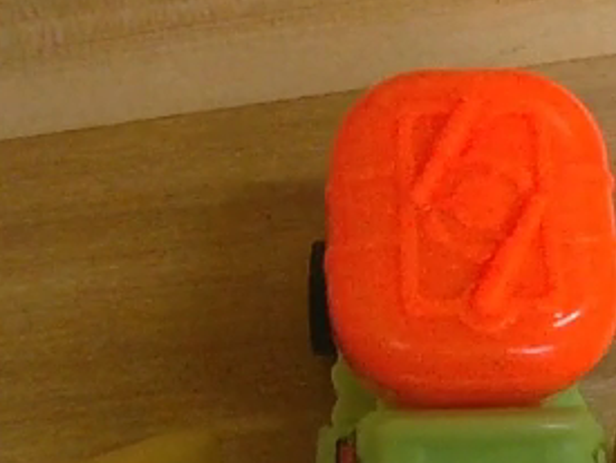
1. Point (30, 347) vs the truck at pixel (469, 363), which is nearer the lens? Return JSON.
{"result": "truck at pixel (469, 363)"}
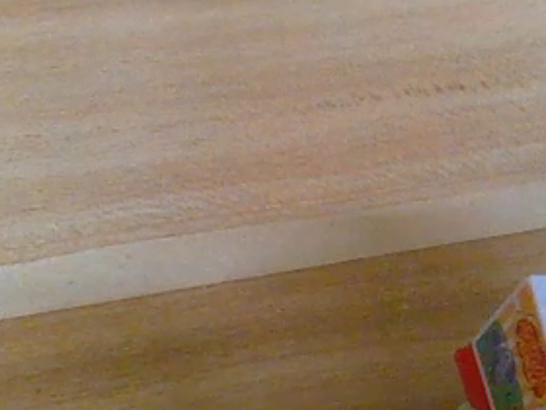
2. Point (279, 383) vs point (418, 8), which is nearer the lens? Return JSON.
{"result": "point (279, 383)"}
